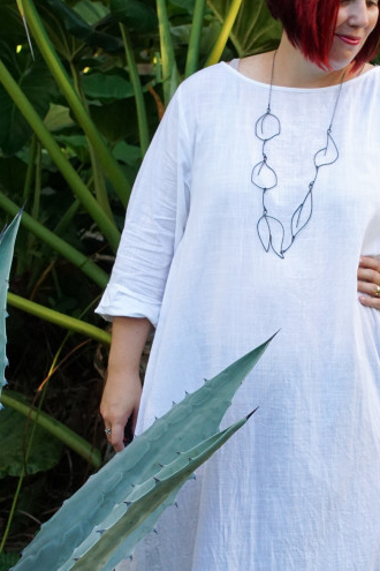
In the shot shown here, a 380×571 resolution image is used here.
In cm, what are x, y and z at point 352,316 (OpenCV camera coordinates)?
(27, 5, 204)

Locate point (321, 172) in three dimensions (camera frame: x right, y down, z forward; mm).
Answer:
(218, -187, 2045)

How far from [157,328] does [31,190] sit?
208 cm

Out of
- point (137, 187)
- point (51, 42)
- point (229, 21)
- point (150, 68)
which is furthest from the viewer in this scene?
point (150, 68)

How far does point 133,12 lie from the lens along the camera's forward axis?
3338 mm

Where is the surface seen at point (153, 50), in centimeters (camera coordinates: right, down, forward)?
(-12, -79, 419)

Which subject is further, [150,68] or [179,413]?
[150,68]

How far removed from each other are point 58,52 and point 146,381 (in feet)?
6.22

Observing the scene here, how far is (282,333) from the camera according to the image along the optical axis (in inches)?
79.8

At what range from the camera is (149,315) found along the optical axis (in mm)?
2155

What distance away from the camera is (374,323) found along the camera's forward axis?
82.4 inches

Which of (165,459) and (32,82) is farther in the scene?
(32,82)

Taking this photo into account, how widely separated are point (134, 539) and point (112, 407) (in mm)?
510

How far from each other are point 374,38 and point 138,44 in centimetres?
186

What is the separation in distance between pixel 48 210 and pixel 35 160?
0.75 ft

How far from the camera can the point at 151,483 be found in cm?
162

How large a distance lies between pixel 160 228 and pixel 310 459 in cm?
48

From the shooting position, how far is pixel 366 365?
206 cm

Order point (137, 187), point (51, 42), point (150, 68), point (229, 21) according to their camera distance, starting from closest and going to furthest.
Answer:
1. point (137, 187)
2. point (229, 21)
3. point (51, 42)
4. point (150, 68)

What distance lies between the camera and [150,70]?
4.51 m

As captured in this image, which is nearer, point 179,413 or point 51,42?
point 179,413

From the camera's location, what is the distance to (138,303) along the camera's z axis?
216cm

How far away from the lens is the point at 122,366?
2181 mm
